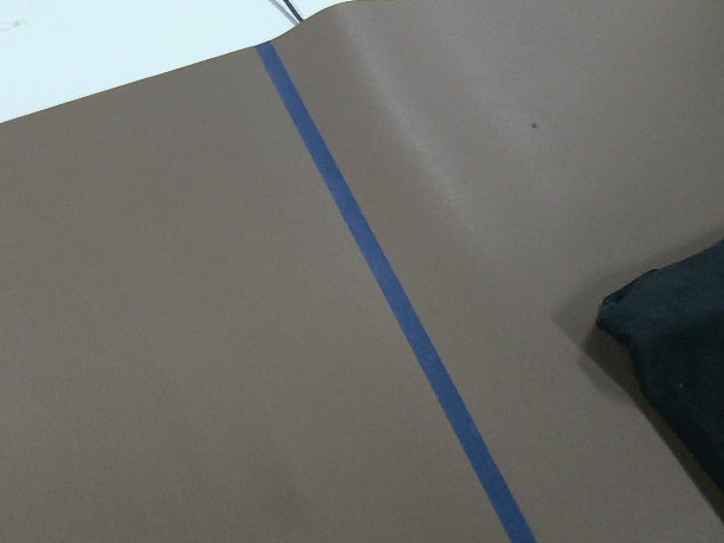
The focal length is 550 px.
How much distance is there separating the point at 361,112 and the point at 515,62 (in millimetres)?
103

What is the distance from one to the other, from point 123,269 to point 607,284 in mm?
243

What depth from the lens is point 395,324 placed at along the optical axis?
0.876 ft

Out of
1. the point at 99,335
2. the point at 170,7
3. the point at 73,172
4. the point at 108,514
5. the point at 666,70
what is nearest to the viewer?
the point at 108,514

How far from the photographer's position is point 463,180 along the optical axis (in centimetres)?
30.1

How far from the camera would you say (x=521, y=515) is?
23.7cm

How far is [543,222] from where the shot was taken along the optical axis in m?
0.29

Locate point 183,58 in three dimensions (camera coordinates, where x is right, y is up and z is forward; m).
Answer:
(-0.144, 0.172, 0.446)

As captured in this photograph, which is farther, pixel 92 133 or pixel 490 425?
pixel 92 133

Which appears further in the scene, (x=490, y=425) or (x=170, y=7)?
(x=170, y=7)

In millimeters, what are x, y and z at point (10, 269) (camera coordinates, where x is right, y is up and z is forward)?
(-170, 1, 267)

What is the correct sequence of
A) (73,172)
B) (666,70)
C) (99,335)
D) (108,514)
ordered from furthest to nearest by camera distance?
(666,70) > (73,172) > (99,335) > (108,514)

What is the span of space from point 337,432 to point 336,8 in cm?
25.0

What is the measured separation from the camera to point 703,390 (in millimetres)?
258

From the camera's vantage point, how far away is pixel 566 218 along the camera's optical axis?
0.29 m

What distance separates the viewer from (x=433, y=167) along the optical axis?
11.90 inches

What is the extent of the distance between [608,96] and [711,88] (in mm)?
68

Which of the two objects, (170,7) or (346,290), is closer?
(346,290)

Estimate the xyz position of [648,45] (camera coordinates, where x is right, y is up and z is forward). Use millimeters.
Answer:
(182, 143, 347)

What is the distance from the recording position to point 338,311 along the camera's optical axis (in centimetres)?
26.8

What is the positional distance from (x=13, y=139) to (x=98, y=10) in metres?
0.23

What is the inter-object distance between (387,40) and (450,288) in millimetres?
162

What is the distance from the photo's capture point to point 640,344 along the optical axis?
0.863ft
